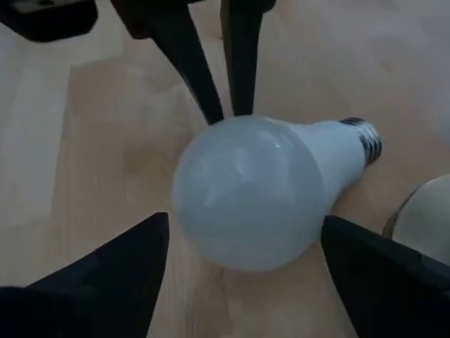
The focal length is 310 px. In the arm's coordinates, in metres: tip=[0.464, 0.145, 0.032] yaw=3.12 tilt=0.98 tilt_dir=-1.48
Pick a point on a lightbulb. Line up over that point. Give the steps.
Lightbulb: at (255, 187)
Spot straight below the gripper: (244, 222)
Error right in the picture ~ 0.006 m
Error up in the picture ~ 0.005 m
Picture right, in the arm's axes = (cos(yaw), sin(yaw)) = (cos(3.12), sin(3.12)) = (-1.000, 0.022)
Picture up, in the arm's axes = (-sin(yaw), cos(yaw)) = (-0.022, -1.000)
Move = error right * picture right + error up * picture up = 0.006 * (-1.000, 0.022) + 0.005 * (-0.022, -1.000) = (-0.006, -0.005) m
New position = tip + move = (0.464, 0.145) + (-0.006, -0.005) = (0.458, 0.140) m
Length of the move = sqrt((-0.006)**2 + (-0.005)**2) = 0.008 m
Already lined up (within 0.02 m)? 0.008 < 0.02, so yes
